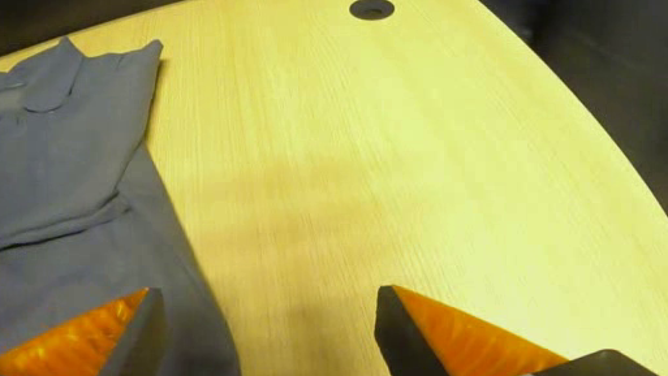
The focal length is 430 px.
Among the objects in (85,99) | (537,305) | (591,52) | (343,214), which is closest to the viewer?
(537,305)

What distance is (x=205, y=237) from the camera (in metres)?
0.298

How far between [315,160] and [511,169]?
0.520 ft

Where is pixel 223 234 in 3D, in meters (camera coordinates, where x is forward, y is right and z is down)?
(0.299, -0.080, 0.041)

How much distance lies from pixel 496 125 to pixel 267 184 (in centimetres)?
20.2

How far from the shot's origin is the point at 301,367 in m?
0.239

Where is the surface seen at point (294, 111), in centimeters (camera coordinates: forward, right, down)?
(37.1, -3.5, -7.9)

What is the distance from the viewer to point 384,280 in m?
0.271

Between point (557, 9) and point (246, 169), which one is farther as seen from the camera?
point (557, 9)

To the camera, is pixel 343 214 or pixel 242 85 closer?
pixel 343 214

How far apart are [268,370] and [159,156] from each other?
0.229 m

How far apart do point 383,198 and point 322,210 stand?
0.046m

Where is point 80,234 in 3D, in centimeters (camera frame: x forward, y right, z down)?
(29.8, -20.5, 5.2)

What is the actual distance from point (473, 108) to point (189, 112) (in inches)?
10.56

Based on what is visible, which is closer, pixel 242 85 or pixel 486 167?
pixel 486 167

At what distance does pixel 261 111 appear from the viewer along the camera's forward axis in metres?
0.375

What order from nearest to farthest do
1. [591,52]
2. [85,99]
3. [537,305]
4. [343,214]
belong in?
[537,305], [343,214], [85,99], [591,52]

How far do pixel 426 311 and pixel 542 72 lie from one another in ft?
1.136

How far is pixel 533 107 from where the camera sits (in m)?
0.348

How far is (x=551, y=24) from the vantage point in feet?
1.867

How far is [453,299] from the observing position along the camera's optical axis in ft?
0.846

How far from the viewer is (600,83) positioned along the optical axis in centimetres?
54.5

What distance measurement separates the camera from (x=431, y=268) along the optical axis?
0.273 metres
